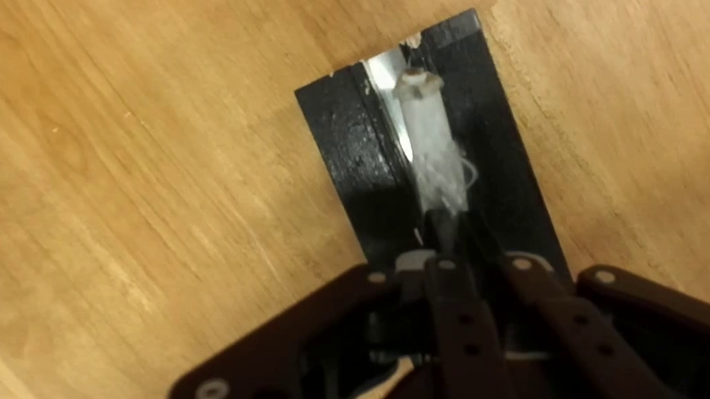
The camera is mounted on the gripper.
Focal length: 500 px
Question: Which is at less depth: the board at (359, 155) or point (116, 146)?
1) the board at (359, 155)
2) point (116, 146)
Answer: 1)

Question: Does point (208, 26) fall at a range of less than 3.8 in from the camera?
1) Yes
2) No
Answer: 2)

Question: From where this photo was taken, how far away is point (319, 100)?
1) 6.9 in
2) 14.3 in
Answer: 1)

